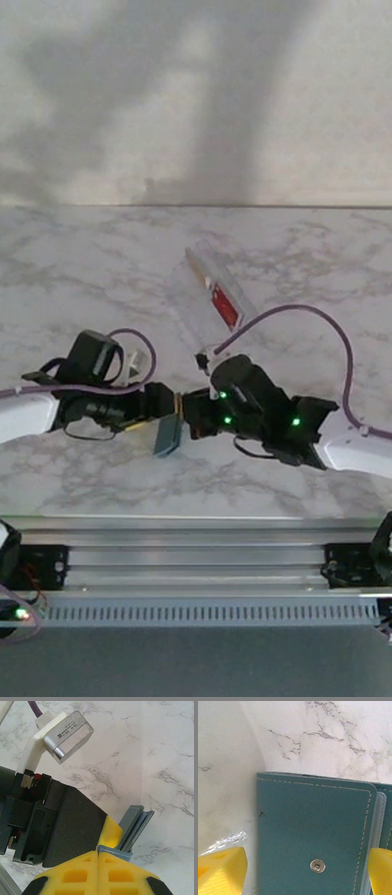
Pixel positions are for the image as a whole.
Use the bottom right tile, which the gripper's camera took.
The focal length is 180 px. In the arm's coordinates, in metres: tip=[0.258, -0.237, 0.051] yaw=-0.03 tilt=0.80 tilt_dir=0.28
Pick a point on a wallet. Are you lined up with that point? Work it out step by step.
Wallet: at (315, 838)
Spot straight below the gripper: (292, 847)
Error right in the picture: about 0.008 m
Error up in the picture: about 0.007 m
Picture right, in the arm's axes = (cos(yaw), sin(yaw)) = (cos(-0.03), sin(-0.03)) = (1.000, -0.030)
Picture up, in the arm's axes = (-sin(yaw), cos(yaw)) = (0.030, 1.000)
Move = error right * picture right + error up * picture up = 0.008 * (1.000, -0.030) + 0.007 * (0.030, 1.000) = (0.008, 0.007) m
Goal = tip + move = (0.258, -0.237) + (0.008, 0.007) = (0.266, -0.230) m
Distance to move = sqrt(0.008^2 + 0.007^2) = 0.011 m
Lined up (within 0.02 m)? 0.011 < 0.02, so yes
